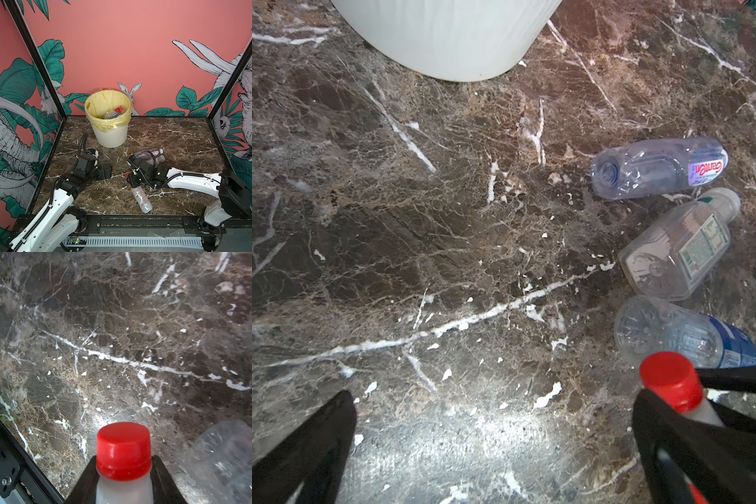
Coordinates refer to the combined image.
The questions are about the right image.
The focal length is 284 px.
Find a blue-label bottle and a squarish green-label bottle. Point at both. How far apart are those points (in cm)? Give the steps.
Blue-label bottle: at (686, 336), depth ≈ 24.3 cm
Squarish green-label bottle: at (676, 248), depth ≈ 25.4 cm
Offset in the image plane ≈ 7.0 cm
Depth offset = 25.4 - 24.3 = 1.1 cm
Distance = √(offset in the image plane² + depth offset²) = √(7.0² + 1.1²) = 7.1 cm
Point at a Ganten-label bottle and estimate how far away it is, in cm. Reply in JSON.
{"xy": [659, 167], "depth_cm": 27.8}
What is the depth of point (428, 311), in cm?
22.5
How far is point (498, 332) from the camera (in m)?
0.243
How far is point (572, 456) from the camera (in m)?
0.248
